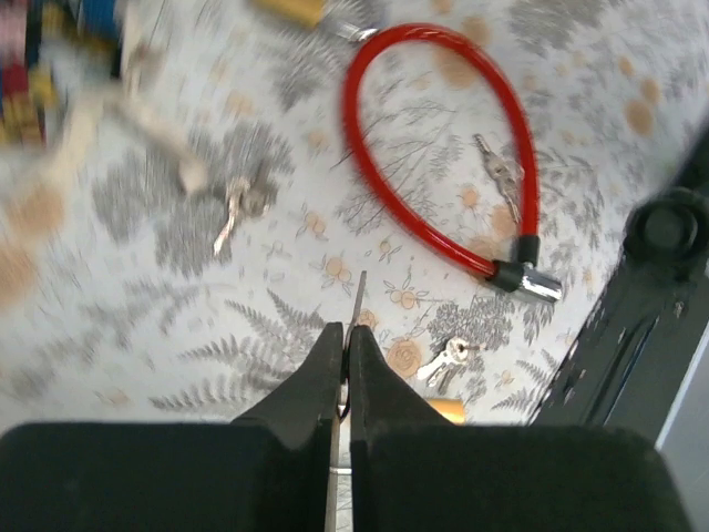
(1) Depth reading at the loose key seen at (497, 172)?
Solution: About 40.2 cm.
(2) In this picture, how far from the camera is the spot at (257, 413)?
Solution: About 7.9 cm.
(3) the depth at the slim silver metal key seen at (360, 298)?
Solution: About 33.6 cm.
(4) Depth estimate for the spot at (173, 120), please.
Solution: About 30.6 cm.
(5) Depth check: which is nearer the camera, the spot at (443, 317) or the spot at (612, 130)?
Solution: The spot at (443, 317).
(6) How much distance separates the camera from the spot at (209, 368)?
Solution: About 28.9 cm.
(7) Give me the direct distance from the spot at (706, 96) to the loose key seen at (497, 172).
Solution: About 32.9 cm.
